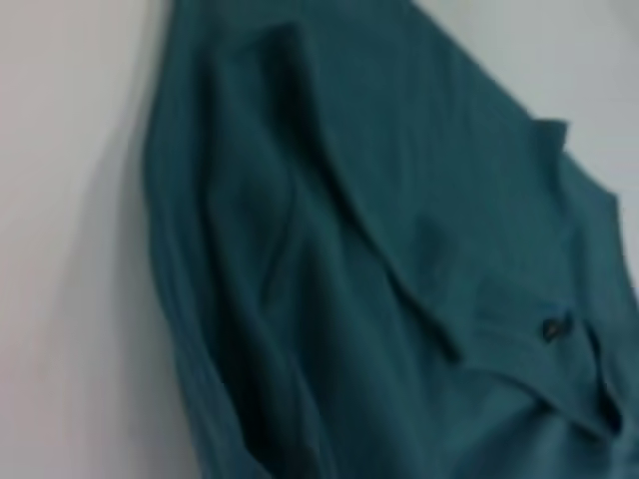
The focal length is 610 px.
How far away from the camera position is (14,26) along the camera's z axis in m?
0.215

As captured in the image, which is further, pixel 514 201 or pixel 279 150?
pixel 514 201

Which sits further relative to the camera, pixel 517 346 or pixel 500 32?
pixel 500 32

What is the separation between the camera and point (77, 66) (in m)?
0.228

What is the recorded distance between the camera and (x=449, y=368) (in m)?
0.324

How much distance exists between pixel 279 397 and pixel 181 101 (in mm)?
126

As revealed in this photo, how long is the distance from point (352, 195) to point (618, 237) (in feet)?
1.413

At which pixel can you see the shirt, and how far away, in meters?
[349, 250], 0.277 meters

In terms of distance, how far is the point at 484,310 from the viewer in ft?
1.191

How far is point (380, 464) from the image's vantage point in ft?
0.807

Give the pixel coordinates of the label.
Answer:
(551, 327)

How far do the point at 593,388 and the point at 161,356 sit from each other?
0.339 metres

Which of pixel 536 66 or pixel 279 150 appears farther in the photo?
pixel 536 66

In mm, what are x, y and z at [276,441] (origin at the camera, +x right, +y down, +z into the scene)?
(-14, 74, 229)

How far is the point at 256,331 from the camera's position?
233 millimetres

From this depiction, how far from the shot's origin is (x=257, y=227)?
248 millimetres

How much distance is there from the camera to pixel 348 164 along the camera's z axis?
0.322m

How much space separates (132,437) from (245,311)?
60 mm

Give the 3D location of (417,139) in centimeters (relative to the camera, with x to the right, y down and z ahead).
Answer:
(6.7, -6.7, 38.8)
